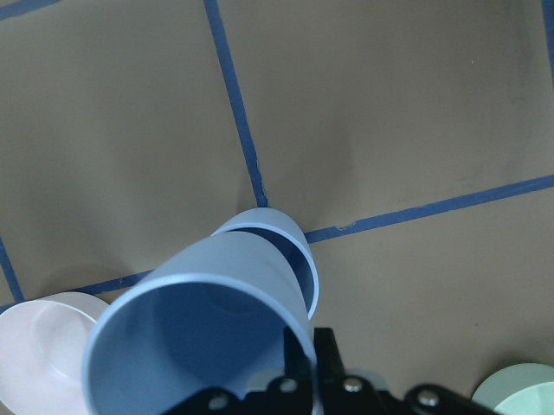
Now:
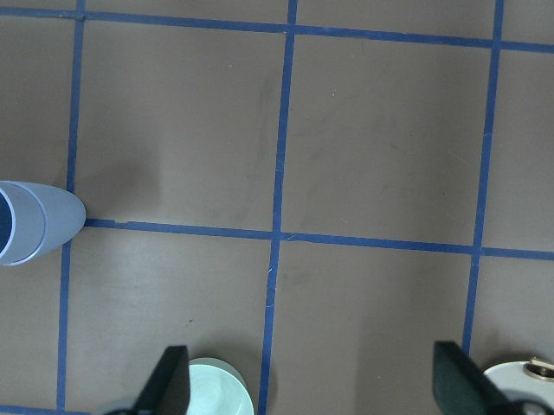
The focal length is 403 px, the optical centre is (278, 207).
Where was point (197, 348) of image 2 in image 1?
[494, 357]
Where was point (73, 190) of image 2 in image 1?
[268, 204]
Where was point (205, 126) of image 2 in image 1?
[430, 49]
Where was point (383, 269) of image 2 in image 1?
out of view
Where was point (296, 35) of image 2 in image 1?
out of view
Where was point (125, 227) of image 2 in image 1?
[352, 231]
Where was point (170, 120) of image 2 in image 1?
[375, 59]
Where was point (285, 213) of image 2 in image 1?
out of view
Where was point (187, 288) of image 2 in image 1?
[461, 285]
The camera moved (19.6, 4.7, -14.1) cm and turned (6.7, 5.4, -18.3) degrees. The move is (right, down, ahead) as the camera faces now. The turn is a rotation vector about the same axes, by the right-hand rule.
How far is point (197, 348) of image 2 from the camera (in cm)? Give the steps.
In image 1: (494, 357)
Lens distortion: small
Corrected for the turn = (494, 357) rotated by (-6.7, -5.4, 18.3) degrees = (394, 462)
Shift in x = 394 - 197 = 197 px
Pixels from centre = 394 - 278 = 116 px
Depth = (focal length * move right - pixels from centre * move ahead) / shift = (403 * 19.6 - 116 * (-14.1)) / 197 = (7898.8 - (-1635.6)) / 197 = 9534.4 / 197 = 48.4 cm
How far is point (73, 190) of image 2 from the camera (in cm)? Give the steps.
In image 1: (268, 204)
Lens distortion: small
Corrected for the turn = (268, 204) rotated by (-6.7, -5.4, 18.3) degrees = (224, 242)
Shift in x = 224 - 73 = 151 px
Pixels from centre = 224 - 278 = -54 px
Depth = (focal length * move right - pixels from centre * move ahead) / shift = (403 * 19.6 - (-54) * (-14.1)) / 151 = (7898.8 - 761.4) / 151 = 7137.4 / 151 = 47.3 cm
